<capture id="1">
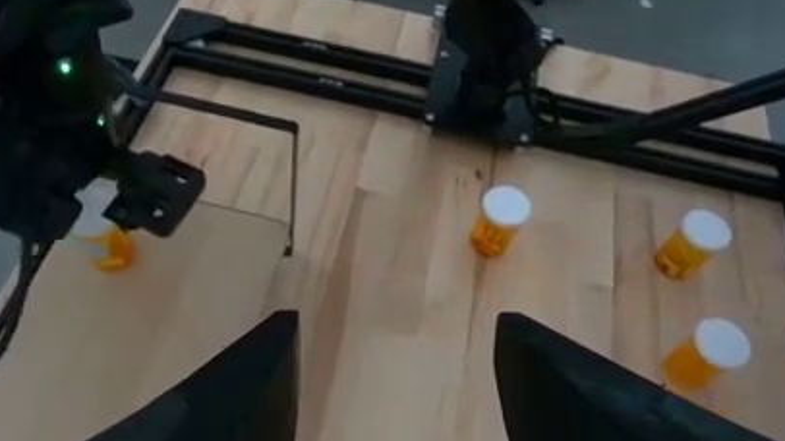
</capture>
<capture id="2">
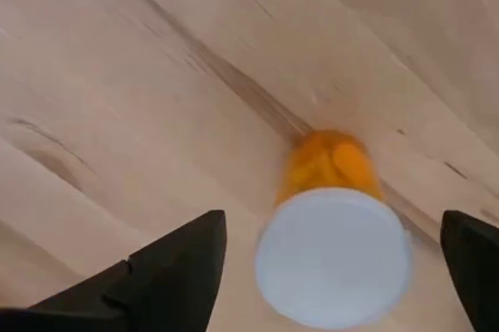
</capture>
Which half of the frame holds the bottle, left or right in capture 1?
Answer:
left
